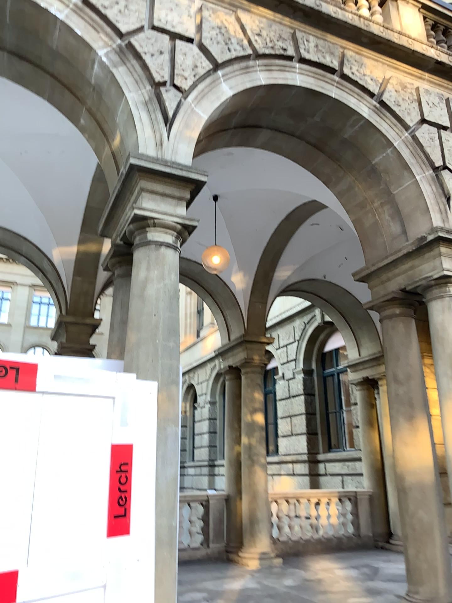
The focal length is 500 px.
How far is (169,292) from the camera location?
358 cm

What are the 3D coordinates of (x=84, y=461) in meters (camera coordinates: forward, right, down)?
(2.78, -0.78, 0.92)

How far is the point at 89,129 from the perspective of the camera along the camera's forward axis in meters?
4.74

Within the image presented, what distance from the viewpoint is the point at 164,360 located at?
3.37m

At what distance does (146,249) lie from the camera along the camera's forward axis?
3787 mm

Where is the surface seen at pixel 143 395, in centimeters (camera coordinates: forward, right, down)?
(309, -50, 62)

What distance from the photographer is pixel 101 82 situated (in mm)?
4105

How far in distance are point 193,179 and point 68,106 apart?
1.74 m

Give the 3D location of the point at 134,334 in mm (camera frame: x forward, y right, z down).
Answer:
(3482, -631, 273)

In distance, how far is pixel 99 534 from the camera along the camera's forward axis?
8.99 ft

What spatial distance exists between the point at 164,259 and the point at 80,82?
6.34 feet

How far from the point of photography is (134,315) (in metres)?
3.55

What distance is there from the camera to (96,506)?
2.77m

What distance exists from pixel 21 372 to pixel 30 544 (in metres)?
0.85

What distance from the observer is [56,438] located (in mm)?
2691
